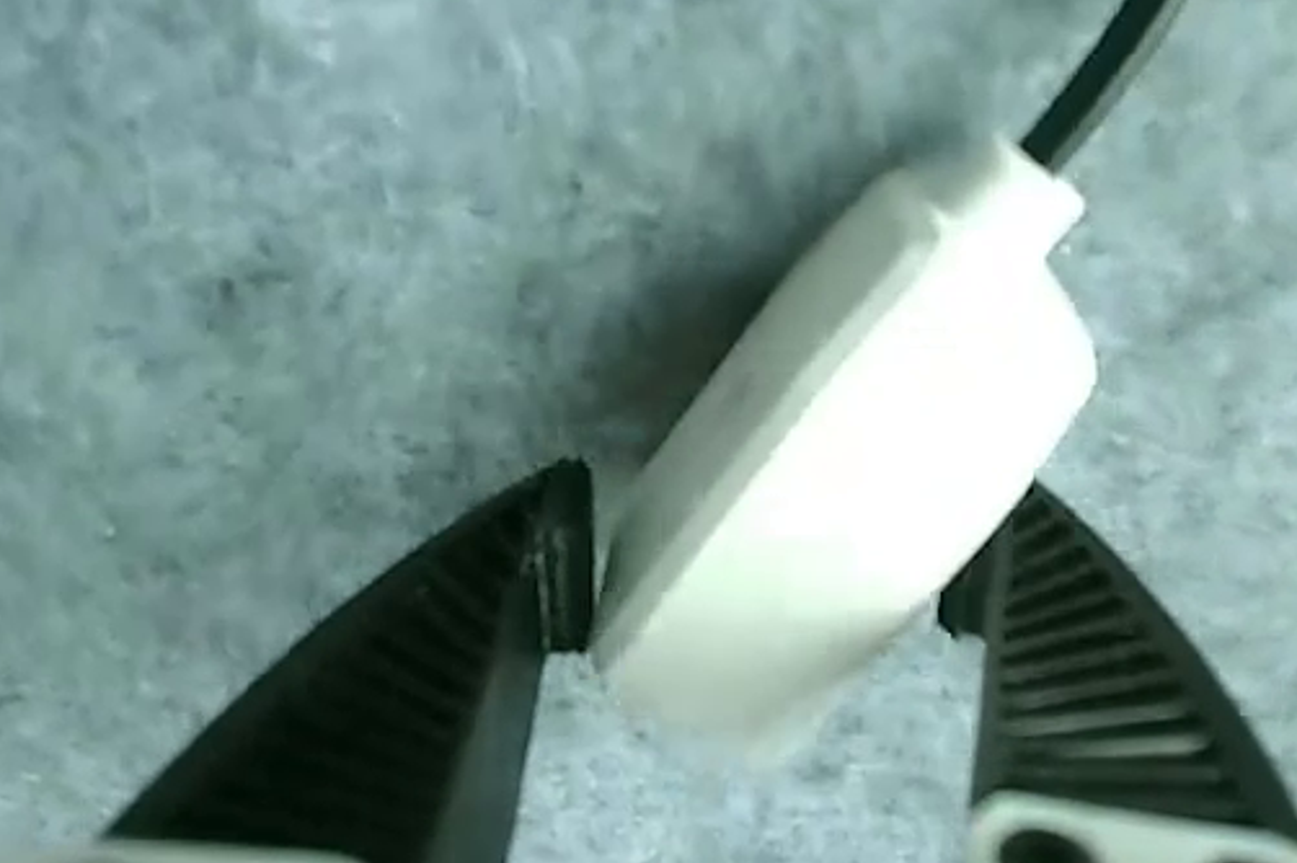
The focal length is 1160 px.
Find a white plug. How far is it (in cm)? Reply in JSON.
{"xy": [905, 383], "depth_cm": 9.4}
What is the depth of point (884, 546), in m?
0.10
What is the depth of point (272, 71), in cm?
10.6
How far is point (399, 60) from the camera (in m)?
0.10
